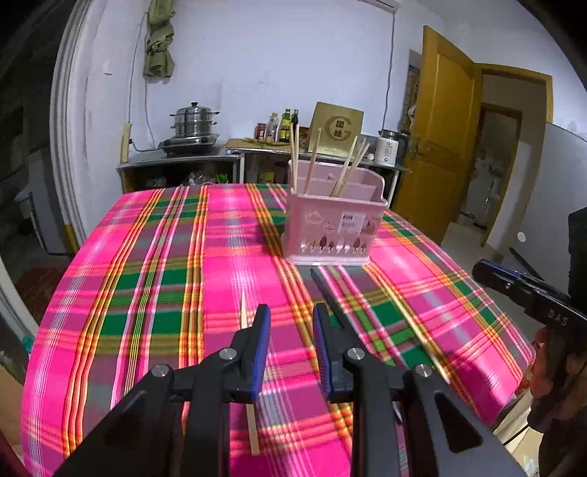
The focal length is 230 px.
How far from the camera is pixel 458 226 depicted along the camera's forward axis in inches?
107.68

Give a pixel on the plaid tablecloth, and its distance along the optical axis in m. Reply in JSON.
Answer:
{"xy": [154, 264], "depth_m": 0.301}

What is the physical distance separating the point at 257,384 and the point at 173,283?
0.252 metres

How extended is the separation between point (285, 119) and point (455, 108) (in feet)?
4.506

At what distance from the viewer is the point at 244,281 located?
0.983 feet

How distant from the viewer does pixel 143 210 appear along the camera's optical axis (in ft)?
1.455

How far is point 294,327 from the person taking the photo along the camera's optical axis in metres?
0.247

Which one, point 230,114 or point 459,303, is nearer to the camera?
point 459,303

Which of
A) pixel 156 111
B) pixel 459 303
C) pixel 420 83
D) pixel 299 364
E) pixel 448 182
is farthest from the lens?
pixel 448 182

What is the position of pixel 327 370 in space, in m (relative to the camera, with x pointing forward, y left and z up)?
(0.073, -0.013, -0.043)

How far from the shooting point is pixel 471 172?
93.90 inches

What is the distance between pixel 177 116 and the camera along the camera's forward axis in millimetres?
1025

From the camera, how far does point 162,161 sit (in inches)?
39.40

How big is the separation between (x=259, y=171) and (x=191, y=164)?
48.3 cm

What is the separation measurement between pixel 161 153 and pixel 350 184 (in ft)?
4.155

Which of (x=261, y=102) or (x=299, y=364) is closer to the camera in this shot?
(x=299, y=364)

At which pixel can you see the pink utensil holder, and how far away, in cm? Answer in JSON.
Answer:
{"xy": [332, 225], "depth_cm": 32.1}

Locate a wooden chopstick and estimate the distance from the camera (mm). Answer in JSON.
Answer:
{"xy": [243, 310], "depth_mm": 259}

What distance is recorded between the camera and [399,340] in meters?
0.240

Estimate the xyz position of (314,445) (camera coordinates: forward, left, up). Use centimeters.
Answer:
(13.7, -2.1, -16.3)
